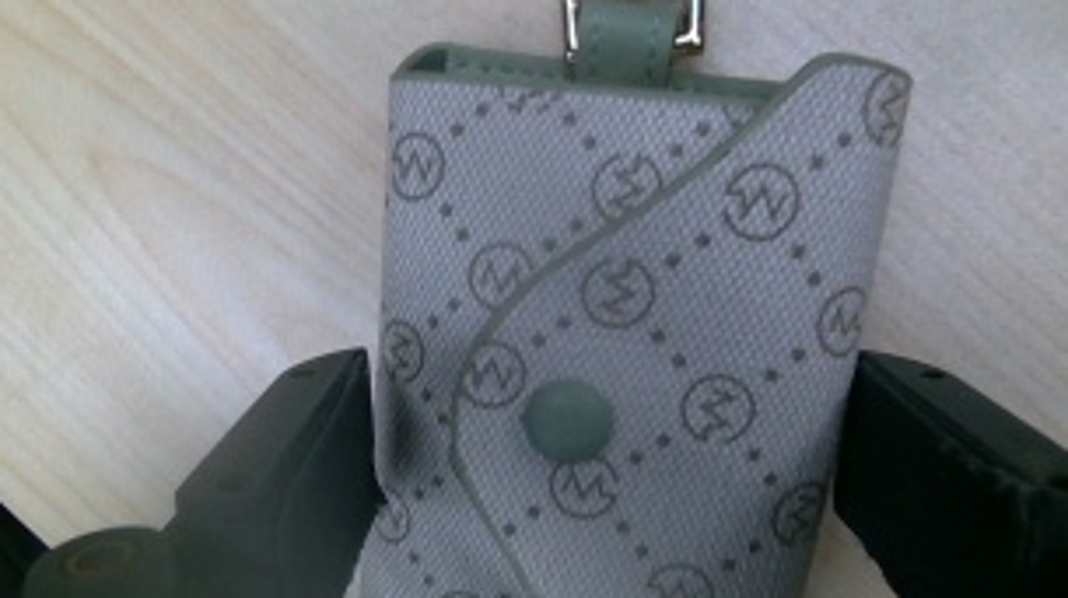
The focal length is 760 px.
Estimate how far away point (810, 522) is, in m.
0.095
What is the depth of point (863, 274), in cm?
8.8
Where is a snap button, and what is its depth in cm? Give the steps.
Position in the image: (562, 417)
Opposite edges: (523, 421), (611, 421)
Apparent size = 611 - 523 = 88 px
Real size ~ 1.0 cm
Depth = focal length * real size / apparent size = 760 * 1.0 / 88 = 8.6 cm
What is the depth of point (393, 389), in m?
0.102
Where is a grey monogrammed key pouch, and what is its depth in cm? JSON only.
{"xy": [621, 407], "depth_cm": 9.0}
